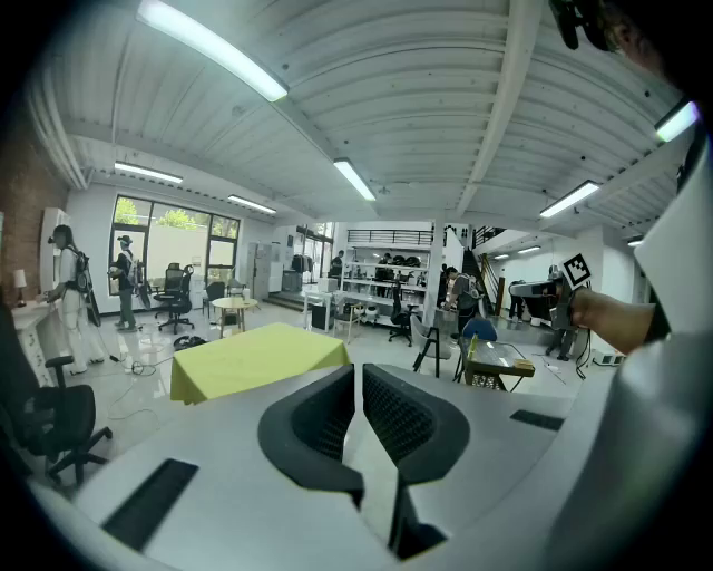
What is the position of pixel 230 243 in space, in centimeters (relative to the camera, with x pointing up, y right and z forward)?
(167.4, -587.5, 658.7)

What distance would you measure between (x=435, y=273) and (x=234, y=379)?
5314 millimetres

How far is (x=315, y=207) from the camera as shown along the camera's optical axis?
20.164 ft

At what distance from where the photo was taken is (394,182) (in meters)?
3.849

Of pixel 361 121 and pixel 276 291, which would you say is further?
pixel 276 291

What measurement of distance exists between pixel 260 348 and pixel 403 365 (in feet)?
9.414

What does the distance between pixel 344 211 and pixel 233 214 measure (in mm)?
4813

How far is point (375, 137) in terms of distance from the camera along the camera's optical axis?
236.5 centimetres

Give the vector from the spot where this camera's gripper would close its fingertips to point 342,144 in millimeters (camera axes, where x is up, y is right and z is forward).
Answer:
(2498, -317, 2479)

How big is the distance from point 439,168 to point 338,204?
358.0 cm

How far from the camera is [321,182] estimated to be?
4.109 metres

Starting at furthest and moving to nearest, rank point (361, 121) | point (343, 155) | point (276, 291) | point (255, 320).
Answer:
point (276, 291)
point (255, 320)
point (343, 155)
point (361, 121)

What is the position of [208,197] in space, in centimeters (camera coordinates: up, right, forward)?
(312.0, -568.8, 483.1)

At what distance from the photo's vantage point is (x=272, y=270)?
7.840 m

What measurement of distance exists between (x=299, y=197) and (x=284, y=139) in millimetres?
2886

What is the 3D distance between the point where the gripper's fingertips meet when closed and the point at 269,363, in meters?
1.141

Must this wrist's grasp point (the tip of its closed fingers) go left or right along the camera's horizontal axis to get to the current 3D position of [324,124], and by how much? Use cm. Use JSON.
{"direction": "left", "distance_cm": 55.2}

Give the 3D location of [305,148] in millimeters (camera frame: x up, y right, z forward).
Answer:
(2525, -1033, 2724)

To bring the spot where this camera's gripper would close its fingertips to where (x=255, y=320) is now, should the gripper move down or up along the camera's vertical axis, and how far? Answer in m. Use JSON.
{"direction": "down", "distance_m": 1.165}

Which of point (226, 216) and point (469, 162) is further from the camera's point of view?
point (226, 216)

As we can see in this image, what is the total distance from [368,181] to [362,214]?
222.5 centimetres

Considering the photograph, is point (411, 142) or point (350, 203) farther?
point (350, 203)

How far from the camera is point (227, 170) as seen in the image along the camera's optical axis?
3.118 m

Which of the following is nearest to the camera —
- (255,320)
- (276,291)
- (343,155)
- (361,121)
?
(361,121)

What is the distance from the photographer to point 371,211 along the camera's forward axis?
598.8 centimetres

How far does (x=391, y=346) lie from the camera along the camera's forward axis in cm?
402.0

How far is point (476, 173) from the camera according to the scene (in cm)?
260.0
